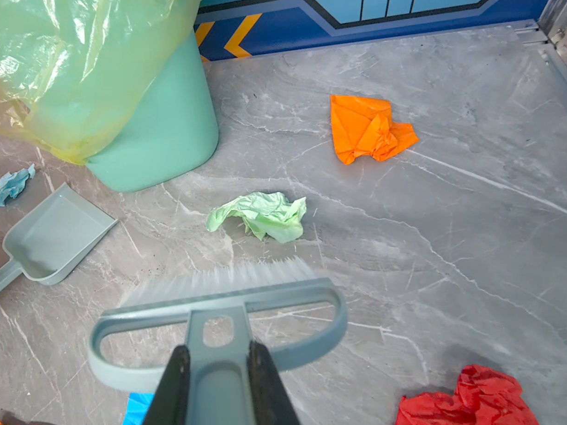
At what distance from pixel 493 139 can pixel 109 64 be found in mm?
415

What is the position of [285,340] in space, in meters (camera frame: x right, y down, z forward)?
(-0.002, 0.111, 0.310)

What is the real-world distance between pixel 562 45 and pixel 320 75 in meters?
0.35

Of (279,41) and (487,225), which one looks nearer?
(487,225)

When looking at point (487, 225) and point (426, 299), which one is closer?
point (426, 299)

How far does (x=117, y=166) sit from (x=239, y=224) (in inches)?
6.40

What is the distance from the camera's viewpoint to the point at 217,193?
39.4 cm

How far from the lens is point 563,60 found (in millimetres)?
505

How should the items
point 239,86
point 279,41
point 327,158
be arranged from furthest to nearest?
point 279,41 → point 239,86 → point 327,158

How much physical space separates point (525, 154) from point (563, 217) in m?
0.07

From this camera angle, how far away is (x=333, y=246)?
351 mm

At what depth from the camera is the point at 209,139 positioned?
1.295 feet

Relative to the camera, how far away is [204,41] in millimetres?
536

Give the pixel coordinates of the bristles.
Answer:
(219, 276)

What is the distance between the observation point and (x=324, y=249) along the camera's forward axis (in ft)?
1.15

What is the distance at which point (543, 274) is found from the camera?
0.33 meters

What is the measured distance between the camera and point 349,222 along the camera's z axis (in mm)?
364

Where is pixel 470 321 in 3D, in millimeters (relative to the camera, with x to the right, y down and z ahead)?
(153, 84, 313)
